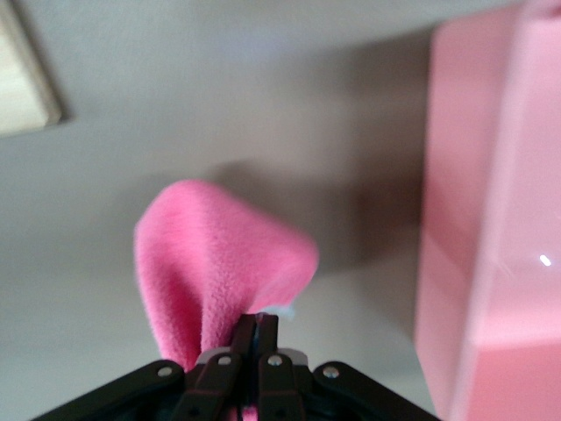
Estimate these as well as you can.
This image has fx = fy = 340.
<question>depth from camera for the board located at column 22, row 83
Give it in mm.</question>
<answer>212 mm</answer>
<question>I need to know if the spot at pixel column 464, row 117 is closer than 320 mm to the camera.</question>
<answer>yep</answer>
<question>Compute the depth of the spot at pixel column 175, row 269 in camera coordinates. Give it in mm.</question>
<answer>175 mm</answer>
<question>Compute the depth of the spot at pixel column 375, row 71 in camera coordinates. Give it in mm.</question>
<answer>224 mm</answer>
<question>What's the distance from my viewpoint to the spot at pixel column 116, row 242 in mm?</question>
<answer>281 mm</answer>
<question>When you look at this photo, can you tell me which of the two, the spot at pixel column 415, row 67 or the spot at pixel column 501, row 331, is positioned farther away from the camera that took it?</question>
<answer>the spot at pixel column 501, row 331</answer>
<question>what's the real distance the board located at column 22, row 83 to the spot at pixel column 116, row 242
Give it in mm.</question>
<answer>129 mm</answer>
